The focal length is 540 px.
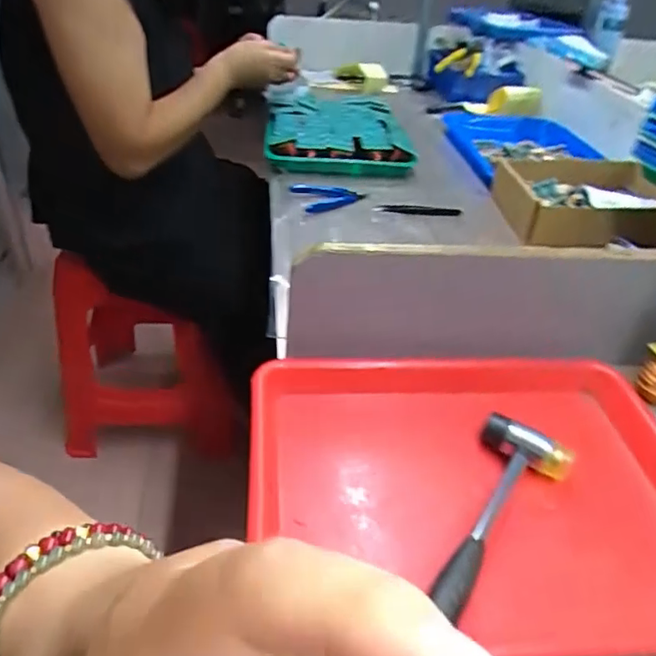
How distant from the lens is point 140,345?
1487mm

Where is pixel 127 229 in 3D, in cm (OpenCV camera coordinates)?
(-35.2, -17.4, 95.0)

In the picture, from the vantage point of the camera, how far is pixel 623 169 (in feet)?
2.724

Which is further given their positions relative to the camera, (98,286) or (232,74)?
(98,286)

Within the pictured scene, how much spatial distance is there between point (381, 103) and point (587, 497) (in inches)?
31.98

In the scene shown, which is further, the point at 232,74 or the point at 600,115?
the point at 600,115

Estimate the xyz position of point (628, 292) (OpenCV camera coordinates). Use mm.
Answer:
(280, -33, 504)

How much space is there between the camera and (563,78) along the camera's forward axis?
1.114 meters

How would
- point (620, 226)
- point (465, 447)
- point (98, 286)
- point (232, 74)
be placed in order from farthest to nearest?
point (98, 286) > point (232, 74) > point (620, 226) > point (465, 447)

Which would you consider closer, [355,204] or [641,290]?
[641,290]

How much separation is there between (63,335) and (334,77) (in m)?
0.854

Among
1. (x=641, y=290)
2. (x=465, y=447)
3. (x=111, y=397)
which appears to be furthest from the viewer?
(x=111, y=397)

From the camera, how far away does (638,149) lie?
0.632 meters

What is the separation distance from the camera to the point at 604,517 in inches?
15.91

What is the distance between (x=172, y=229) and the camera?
0.912 m

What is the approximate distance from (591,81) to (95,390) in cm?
119.7

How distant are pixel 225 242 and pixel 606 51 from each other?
1.055m

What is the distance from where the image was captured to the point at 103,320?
1444 mm

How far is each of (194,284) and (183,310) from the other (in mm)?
91

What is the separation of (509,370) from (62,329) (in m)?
0.995

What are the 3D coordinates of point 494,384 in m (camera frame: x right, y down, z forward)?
(0.150, 0.051, 0.488)

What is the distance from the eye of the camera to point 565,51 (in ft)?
3.721

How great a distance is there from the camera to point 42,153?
916mm
